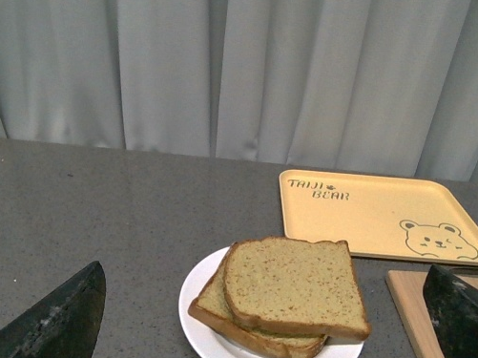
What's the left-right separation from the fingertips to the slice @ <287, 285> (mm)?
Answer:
right 52 mm
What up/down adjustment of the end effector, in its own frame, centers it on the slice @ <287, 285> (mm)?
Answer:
down 197 mm
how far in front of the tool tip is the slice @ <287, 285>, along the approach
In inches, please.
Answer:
approximately 8.5 in
